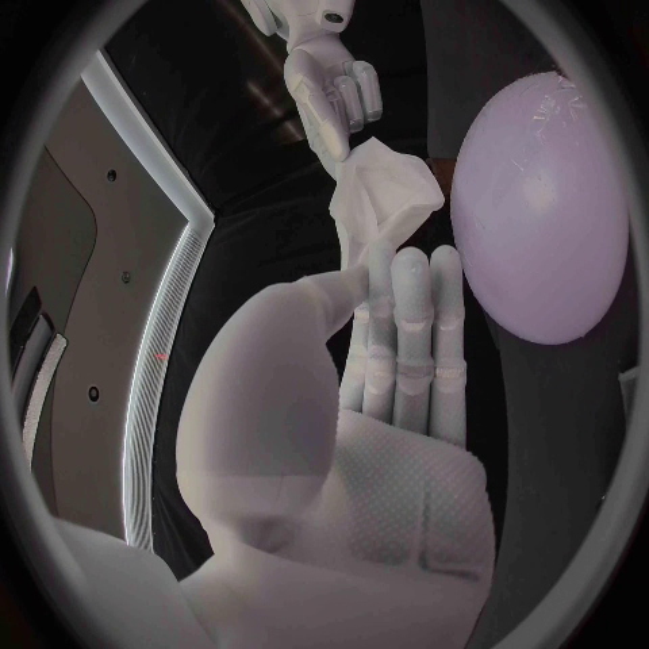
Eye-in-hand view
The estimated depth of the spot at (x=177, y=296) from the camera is 1157 millimetres.
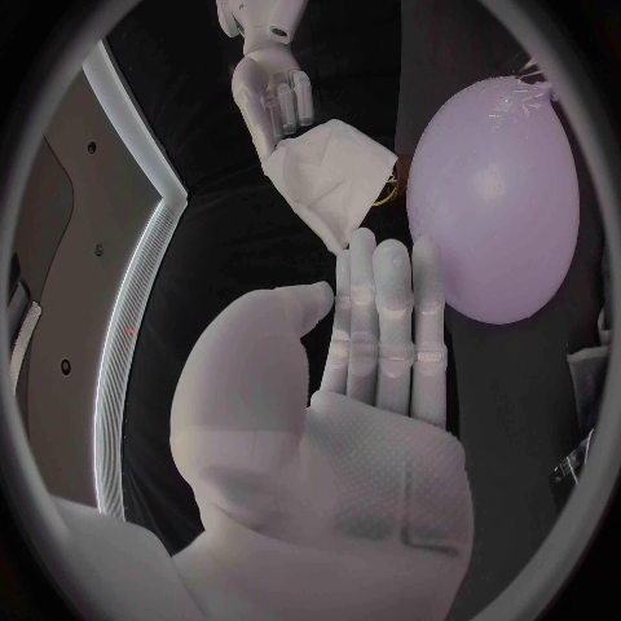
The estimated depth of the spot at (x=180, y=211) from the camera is 1233 millimetres.
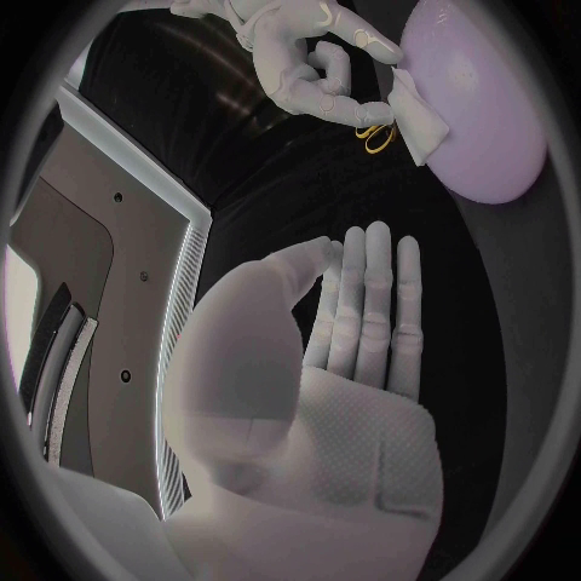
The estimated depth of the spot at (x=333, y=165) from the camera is 792 millimetres.
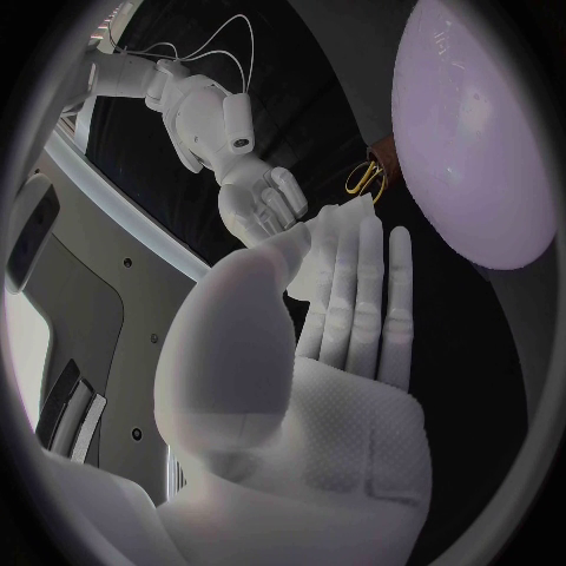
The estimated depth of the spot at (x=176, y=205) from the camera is 1168 millimetres.
